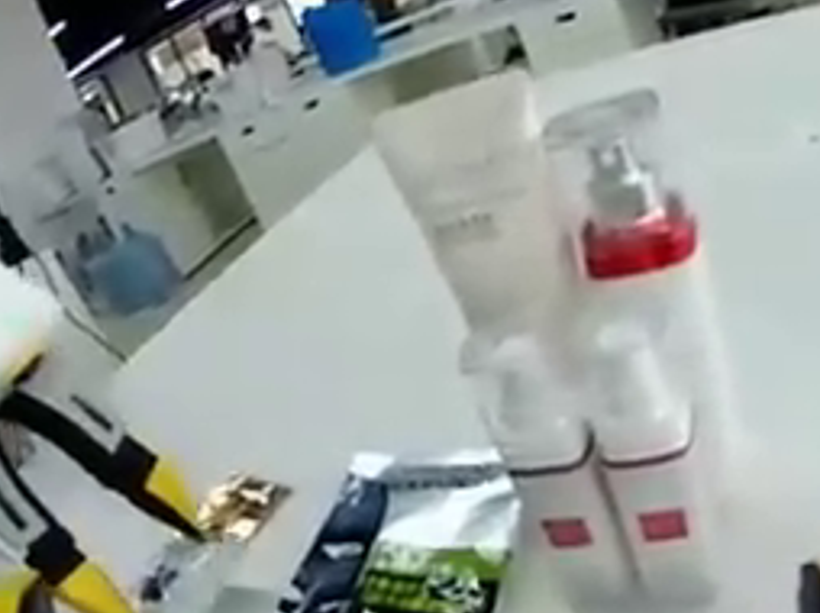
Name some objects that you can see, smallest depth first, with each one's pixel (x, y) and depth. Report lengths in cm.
small white bottle: [653, 462], 18.3 cm
white squeeze tube: [469, 166], 22.0 cm
gold foil packet: [237, 508], 38.4 cm

